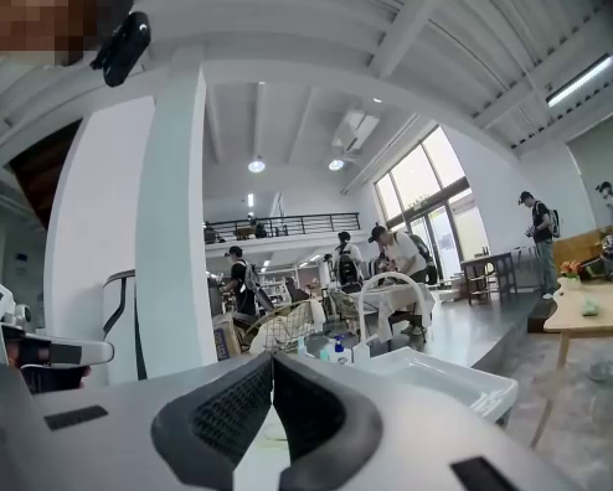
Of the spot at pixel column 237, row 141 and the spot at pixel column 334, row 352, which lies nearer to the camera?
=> the spot at pixel column 334, row 352
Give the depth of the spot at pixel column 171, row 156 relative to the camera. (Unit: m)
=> 0.59m
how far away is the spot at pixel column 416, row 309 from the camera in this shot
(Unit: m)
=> 1.81m
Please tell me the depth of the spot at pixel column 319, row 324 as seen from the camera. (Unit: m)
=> 1.03m
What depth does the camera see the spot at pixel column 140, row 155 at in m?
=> 1.63m
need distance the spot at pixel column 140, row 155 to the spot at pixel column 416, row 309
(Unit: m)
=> 3.60m
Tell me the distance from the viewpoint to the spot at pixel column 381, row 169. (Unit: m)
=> 6.12m
